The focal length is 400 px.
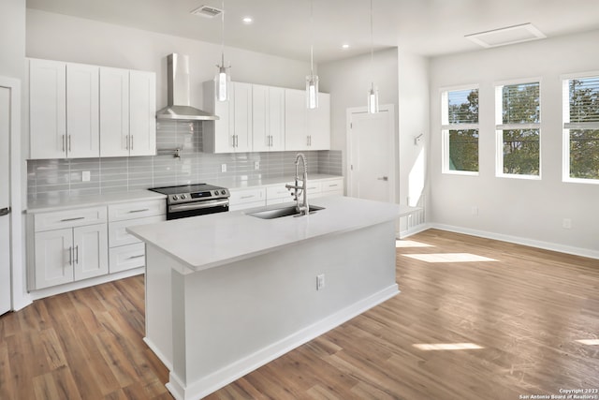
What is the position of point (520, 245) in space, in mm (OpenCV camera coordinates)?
(3070, 636, 5602)

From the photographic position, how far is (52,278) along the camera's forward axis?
3750 millimetres

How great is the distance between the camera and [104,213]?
400 cm

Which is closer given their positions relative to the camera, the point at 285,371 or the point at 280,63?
the point at 285,371

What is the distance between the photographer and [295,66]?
6492mm

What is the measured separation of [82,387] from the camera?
2.38 meters

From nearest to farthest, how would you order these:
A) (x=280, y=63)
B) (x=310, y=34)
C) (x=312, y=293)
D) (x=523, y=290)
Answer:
(x=312, y=293) < (x=523, y=290) < (x=310, y=34) < (x=280, y=63)

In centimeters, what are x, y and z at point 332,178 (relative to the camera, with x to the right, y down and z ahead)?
(52, -34, 631)

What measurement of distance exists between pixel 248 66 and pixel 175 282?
4277mm

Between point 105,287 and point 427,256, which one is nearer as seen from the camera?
point 105,287

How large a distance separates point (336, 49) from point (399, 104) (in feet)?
3.88

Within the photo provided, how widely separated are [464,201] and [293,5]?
13.3 ft

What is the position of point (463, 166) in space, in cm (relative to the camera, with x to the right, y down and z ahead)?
(257, -53, 631)

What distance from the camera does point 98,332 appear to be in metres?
3.08

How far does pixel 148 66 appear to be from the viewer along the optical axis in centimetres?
480

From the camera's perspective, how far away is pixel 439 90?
20.8 ft

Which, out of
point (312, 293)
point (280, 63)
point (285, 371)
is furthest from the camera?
point (280, 63)

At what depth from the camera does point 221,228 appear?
9.18 ft

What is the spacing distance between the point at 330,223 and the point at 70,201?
8.82 ft

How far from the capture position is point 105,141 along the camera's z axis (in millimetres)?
4230

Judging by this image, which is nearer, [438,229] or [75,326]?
[75,326]

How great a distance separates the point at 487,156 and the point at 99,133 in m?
5.14

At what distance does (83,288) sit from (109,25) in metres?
2.85
